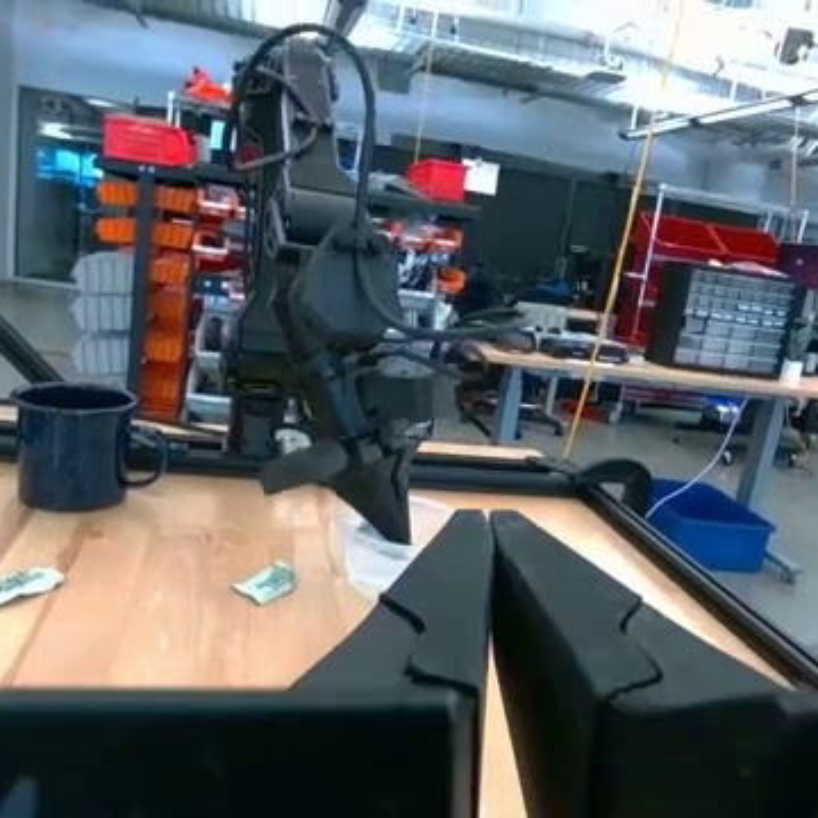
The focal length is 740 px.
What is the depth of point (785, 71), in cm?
482.1
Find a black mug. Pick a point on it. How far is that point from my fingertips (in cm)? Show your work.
Where the fingertips would meet: at (482, 538), depth ≈ 10.9 cm
Black mug: at (78, 432), depth ≈ 58.9 cm
Ahead = object depth - fingertip depth = 58.9 - 10.9 = 48.0 cm
Right of the fingertips ≈ -27.8 cm
Down from the fingertips ≈ -0.3 cm
Total distance = √(ahead² + right² + down²) = √(48.0² + (-27.8)² + (-0.3)²) = 55.5 cm
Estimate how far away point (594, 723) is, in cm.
6.2
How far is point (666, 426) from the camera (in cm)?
471.3
